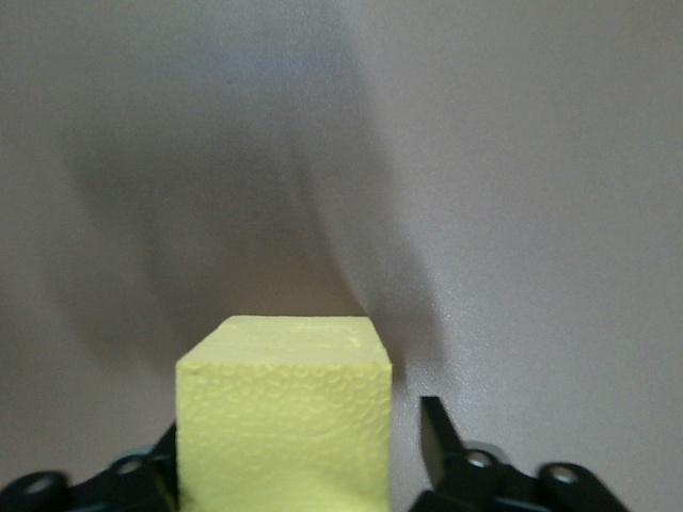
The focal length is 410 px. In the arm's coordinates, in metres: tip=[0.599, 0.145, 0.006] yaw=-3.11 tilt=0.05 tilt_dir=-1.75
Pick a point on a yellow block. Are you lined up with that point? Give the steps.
Yellow block: at (283, 416)
Where the gripper would land: (316, 408)
Error right in the image ≈ -0.005 m
Error up in the image ≈ 0.023 m
Image right, in the arm's axes = (cos(yaw), sin(yaw)) = (cos(-3.11), sin(-3.11)) = (-1.000, -0.032)
Image up, in the arm's axes = (-sin(yaw), cos(yaw)) = (0.032, -1.000)
Move = error right · image right + error up · image up = -0.005 · (-1.000, -0.032) + 0.023 · (0.032, -1.000) = (0.006, -0.023) m
Goal = tip + move = (0.599, 0.145) + (0.006, -0.023) = (0.605, 0.122) m
Length of the move = √(0.006² + (-0.023)²) = 0.024 m
Lined up (within 0.02 m)? 0.024 ≥ 0.02, so no
